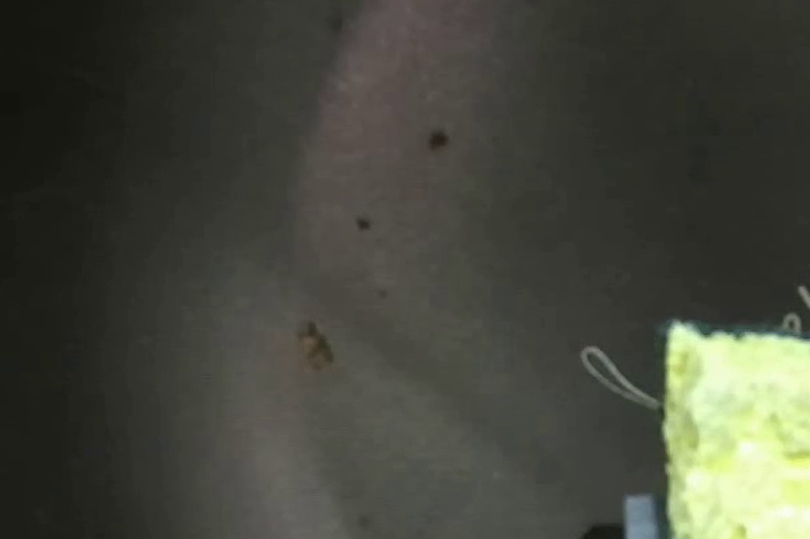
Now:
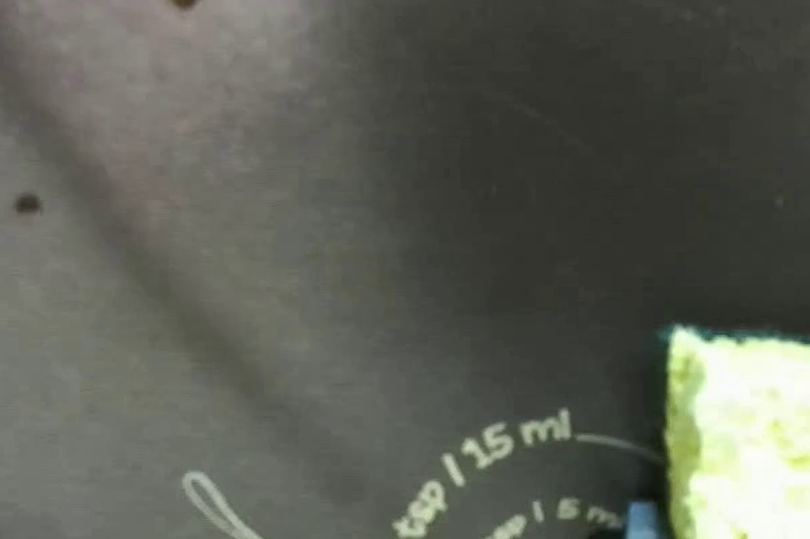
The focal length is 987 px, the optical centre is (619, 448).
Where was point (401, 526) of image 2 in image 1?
hidden
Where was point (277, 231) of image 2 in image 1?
[637, 115]
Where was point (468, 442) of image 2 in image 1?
out of view
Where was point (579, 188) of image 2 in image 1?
out of view
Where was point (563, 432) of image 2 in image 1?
out of view
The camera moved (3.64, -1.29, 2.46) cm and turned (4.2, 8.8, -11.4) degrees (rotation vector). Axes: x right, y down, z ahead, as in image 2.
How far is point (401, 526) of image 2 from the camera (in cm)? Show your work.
Same point in image 1: hidden, so can't triangulate
Depth ≈ 16.5 cm
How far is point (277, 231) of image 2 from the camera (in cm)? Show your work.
Same point in image 1: (637, 115)
Lens distortion: small
Corrected for the turn = (637, 115) rotated by (-4.2, -8.8, 11.4) degrees = (544, 187)
Shift in x = 544 − 277 = 267 px
Pixels from centre = 544 − 619 = -75 px
Depth = (focal length × move right − pixels from centre × move ahead) / shift = (987 × 3.64 − (-75) × 2.46) / 267 = (3592.68 − (-184.5)) / 267 = 3777.18 / 267 = 14.1 cm
